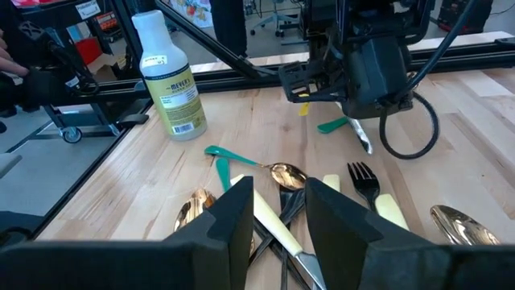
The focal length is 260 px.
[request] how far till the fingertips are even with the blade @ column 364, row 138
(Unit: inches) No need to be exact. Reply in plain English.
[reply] To be level with the blade @ column 364, row 138, the gripper must still advance 9 inches.
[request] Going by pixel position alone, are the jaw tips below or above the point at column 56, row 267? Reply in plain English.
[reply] The jaw tips appear above the point at column 56, row 267 in the frame.
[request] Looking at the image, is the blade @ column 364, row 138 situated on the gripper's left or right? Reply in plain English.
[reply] Horizontally, the blade @ column 364, row 138 is offset from the gripper to the right.
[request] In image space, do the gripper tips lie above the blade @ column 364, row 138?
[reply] No.
